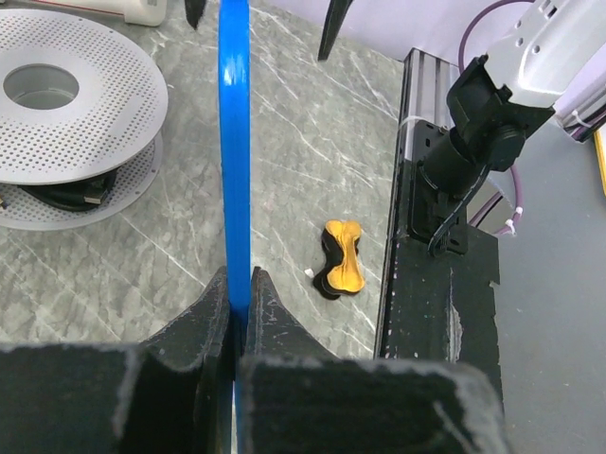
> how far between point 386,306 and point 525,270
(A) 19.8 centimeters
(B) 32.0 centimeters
(A)
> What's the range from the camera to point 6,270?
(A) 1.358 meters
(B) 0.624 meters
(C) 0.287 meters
(C)
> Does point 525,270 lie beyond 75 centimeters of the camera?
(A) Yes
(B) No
(B)
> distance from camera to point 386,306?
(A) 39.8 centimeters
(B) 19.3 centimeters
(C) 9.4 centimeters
(A)
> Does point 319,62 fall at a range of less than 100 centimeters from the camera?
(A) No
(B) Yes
(B)
